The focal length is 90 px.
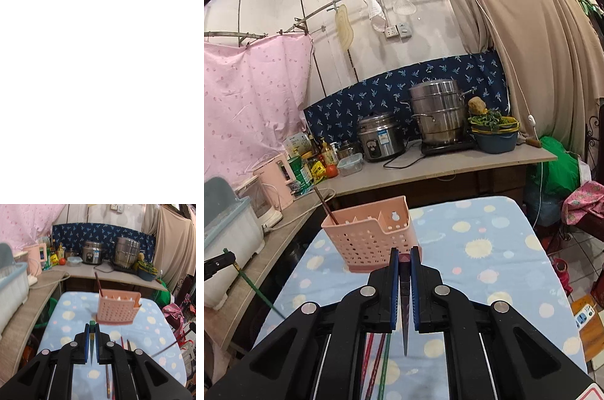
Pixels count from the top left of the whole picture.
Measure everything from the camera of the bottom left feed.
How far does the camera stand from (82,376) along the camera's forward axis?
0.759ft

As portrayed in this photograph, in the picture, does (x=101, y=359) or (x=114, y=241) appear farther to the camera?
(x=114, y=241)

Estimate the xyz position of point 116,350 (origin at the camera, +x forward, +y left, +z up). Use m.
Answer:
(0.066, -0.015, -0.039)

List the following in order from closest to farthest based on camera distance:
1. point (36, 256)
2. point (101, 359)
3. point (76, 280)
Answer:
point (101, 359)
point (36, 256)
point (76, 280)

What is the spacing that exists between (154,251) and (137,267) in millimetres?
487

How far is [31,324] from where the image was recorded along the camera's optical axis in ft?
0.92

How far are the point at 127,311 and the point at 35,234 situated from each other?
1107 millimetres

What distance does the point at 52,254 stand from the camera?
86.1 centimetres

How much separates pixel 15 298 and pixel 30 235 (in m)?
0.71

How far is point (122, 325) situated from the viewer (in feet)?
1.40

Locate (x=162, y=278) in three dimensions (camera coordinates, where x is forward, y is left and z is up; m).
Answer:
(1.251, -1.083, 0.396)

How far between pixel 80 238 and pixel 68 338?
3.936 feet

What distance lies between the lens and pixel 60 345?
30.9 centimetres

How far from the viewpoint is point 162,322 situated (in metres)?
0.47

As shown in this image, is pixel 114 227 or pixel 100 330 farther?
pixel 114 227

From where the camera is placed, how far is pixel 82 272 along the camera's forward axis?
2.546 ft

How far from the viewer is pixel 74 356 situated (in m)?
0.06

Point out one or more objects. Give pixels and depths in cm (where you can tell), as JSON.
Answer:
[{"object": "green chopstick", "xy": [92, 324]}, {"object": "spotted tablecloth", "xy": [67, 315], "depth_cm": 43.5}]
